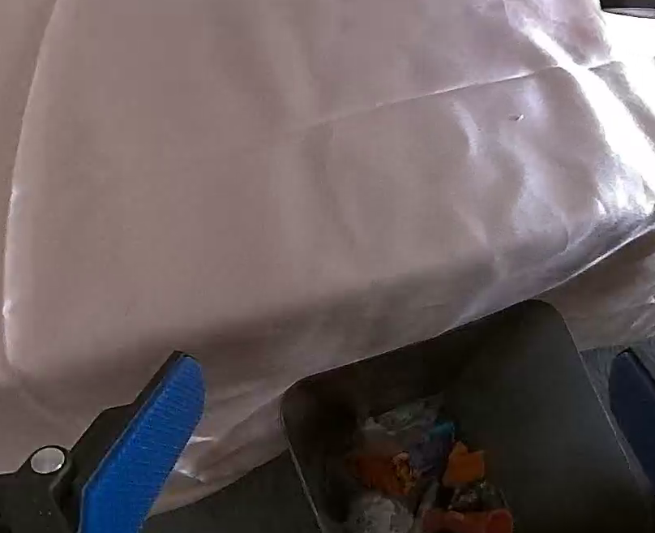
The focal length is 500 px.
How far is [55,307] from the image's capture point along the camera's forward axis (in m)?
0.136

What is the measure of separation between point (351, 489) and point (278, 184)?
0.374 m

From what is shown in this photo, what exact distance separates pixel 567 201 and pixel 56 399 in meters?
0.189

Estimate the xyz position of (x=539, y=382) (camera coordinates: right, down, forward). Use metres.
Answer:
(0.152, 0.088, 0.337)

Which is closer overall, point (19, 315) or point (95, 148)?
point (19, 315)

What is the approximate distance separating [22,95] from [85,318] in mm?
106

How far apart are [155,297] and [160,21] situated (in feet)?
0.422

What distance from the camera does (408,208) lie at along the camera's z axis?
6.21 inches

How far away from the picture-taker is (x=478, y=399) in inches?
16.64

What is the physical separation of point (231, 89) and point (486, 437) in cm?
38.2

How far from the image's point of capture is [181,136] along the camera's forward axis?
0.165m

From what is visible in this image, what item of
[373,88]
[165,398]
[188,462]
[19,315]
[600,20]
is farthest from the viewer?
[188,462]

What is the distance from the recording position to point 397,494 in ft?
1.451

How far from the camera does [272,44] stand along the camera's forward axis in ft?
0.621

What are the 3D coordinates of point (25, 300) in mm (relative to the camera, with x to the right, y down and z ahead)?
(-95, 13, 136)

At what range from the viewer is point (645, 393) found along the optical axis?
8.1cm

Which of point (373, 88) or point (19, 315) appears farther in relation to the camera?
point (373, 88)

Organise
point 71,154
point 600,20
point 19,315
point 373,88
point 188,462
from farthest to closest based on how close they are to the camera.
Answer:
point 188,462 > point 600,20 > point 373,88 > point 71,154 > point 19,315

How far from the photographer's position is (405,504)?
439mm

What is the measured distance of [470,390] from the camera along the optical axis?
429 mm

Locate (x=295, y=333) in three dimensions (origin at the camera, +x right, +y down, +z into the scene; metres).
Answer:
(-0.010, 0.021, 0.156)

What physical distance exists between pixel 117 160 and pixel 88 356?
2.64 inches
